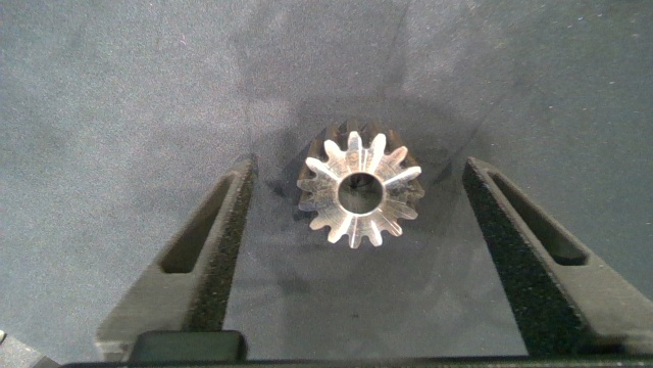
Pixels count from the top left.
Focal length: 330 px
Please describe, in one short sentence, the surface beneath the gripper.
The surface is dark grey and mostly plain, with some faint marks.
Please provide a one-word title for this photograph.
Gear
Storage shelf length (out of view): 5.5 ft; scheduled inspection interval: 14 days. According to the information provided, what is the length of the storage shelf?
5.5 ft
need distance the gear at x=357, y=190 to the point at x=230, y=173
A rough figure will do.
4 centimetres
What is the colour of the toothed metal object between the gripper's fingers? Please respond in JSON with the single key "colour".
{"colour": "silver"}
